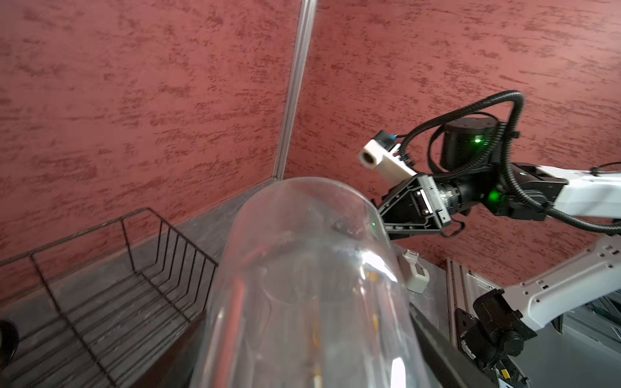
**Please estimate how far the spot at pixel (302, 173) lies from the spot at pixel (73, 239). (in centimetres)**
Approximately 70.0 cm

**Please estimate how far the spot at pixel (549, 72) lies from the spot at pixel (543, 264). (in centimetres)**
Approximately 50.1 cm

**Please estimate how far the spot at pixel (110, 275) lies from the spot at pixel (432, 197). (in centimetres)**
Approximately 59.4 cm

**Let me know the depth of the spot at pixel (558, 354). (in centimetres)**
Approximately 55.3 cm

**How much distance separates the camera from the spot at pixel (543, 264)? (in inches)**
Approximately 25.5 in

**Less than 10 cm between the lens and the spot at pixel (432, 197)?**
Nope

